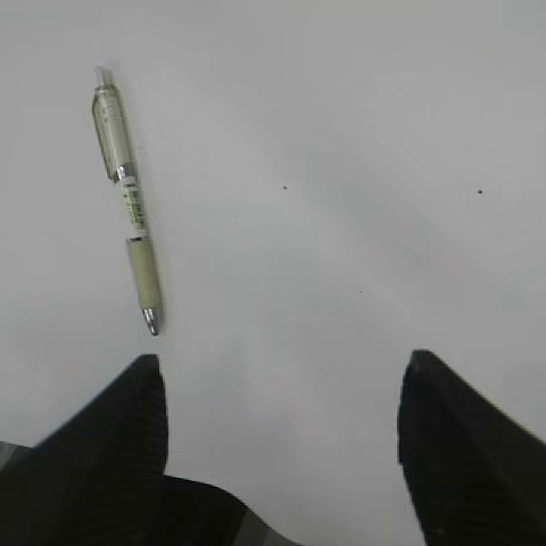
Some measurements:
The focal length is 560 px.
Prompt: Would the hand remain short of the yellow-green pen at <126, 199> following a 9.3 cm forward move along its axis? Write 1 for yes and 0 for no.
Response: 1

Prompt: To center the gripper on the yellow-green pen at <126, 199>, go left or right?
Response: Left

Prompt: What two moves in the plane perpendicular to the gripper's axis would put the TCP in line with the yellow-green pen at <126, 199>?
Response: Left by 8.1 cm, down by 2.8 cm

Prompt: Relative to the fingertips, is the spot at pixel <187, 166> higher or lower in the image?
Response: Higher

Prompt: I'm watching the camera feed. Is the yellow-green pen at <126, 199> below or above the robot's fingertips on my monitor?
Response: Above

